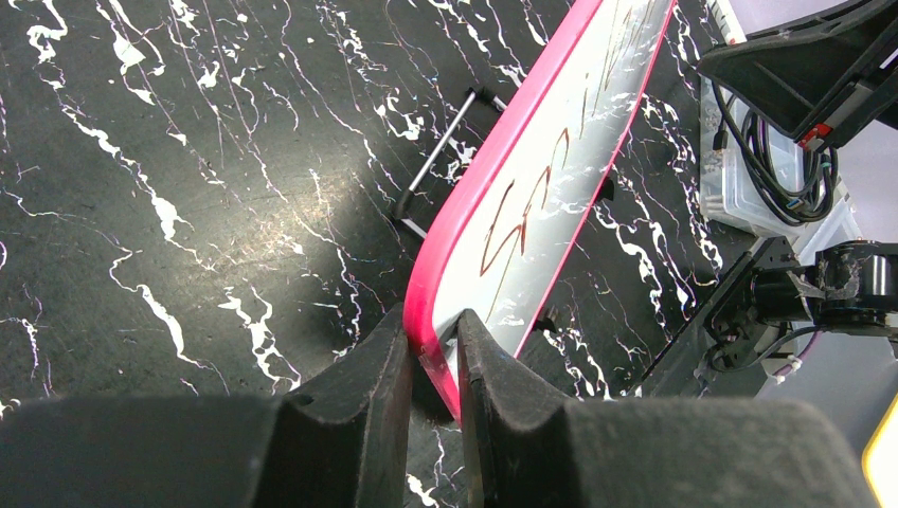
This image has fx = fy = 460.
Prompt: tool tip to the board at 522,153, distance please
a: 2 in b: 11 in c: 24 in d: 5 in
Response: a: 2 in

